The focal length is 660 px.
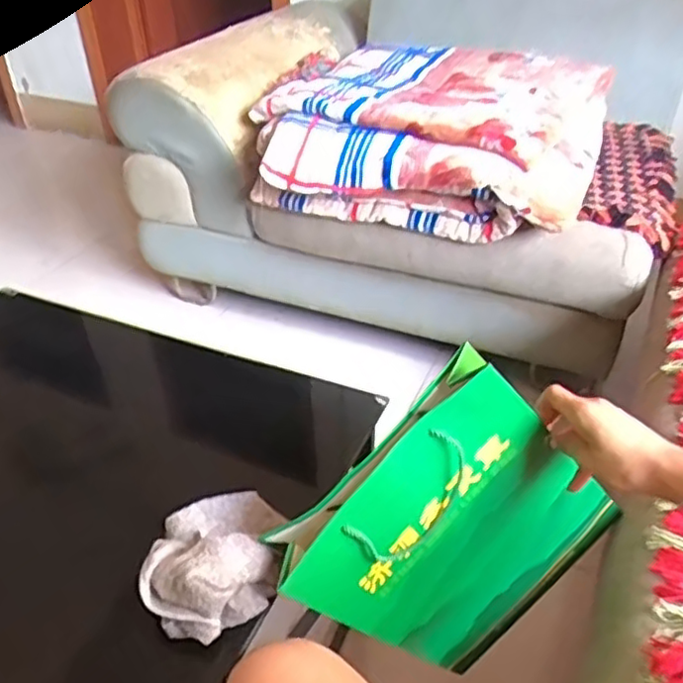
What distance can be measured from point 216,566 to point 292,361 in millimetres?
1261

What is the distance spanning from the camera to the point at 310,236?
143.4cm

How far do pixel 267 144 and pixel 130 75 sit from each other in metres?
0.372

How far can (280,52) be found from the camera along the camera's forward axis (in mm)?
1567

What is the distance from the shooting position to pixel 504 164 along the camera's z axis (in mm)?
1139

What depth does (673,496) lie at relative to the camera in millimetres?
555

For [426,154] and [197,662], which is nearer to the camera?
[197,662]

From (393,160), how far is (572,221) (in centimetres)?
34.3

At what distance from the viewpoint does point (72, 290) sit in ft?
6.694

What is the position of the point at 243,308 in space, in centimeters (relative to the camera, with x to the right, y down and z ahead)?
(-26.5, -8.9, 177.8)

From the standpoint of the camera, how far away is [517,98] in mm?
1335

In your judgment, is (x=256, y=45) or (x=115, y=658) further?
(x=256, y=45)

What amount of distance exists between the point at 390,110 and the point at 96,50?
5.337ft

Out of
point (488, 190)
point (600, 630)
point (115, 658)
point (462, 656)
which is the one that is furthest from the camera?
point (488, 190)

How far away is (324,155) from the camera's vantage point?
4.242 feet

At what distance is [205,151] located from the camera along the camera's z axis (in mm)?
1413

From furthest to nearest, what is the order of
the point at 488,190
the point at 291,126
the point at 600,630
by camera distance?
the point at 291,126 > the point at 488,190 > the point at 600,630

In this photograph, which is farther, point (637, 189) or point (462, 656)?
point (637, 189)

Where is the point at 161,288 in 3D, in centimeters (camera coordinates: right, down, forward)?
(-50.5, -14.9, 185.8)

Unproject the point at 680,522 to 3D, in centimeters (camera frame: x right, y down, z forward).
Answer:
(37.0, 19.7, 72.2)

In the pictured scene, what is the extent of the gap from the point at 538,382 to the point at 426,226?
19.06 inches

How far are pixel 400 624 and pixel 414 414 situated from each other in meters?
0.248

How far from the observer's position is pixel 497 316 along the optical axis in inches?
56.89
